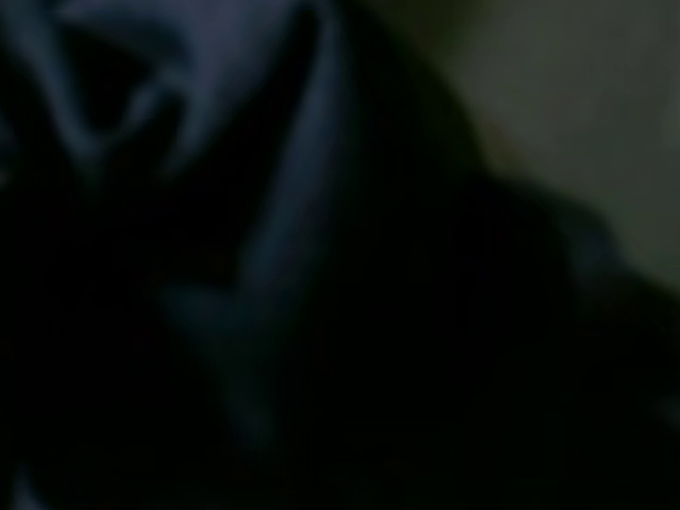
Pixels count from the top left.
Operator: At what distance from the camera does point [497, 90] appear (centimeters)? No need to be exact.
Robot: 13
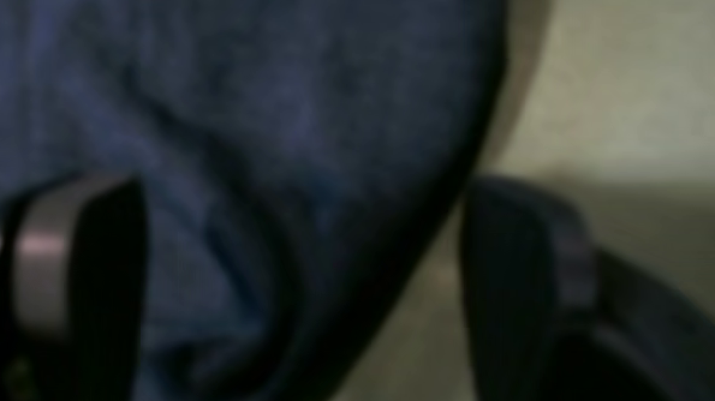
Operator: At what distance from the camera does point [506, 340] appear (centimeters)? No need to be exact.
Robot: 9
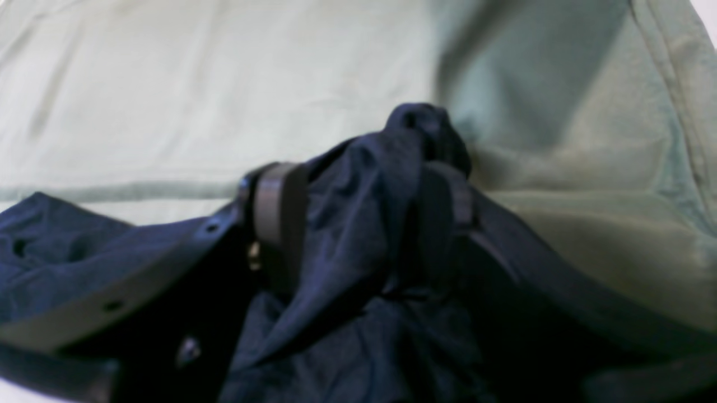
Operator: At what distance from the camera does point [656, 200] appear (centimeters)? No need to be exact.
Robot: 16
